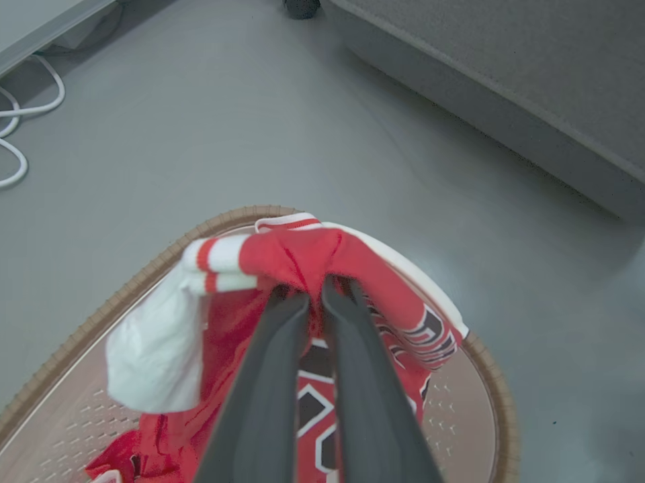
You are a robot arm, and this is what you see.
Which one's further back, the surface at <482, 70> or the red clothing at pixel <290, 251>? surface at <482, 70>
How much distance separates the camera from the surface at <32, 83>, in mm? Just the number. 434
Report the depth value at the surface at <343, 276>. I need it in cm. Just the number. 9.1
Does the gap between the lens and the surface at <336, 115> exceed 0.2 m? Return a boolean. true
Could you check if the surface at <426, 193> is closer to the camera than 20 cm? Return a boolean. false
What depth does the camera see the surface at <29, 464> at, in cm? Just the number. 19.1
